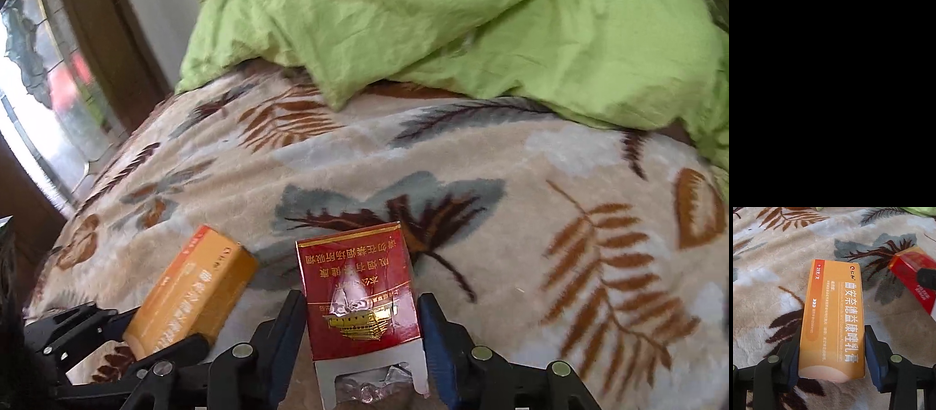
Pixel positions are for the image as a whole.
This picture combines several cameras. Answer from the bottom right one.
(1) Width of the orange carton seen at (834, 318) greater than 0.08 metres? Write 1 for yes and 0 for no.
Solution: 0
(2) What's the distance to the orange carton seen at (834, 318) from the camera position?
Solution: ~109 millimetres
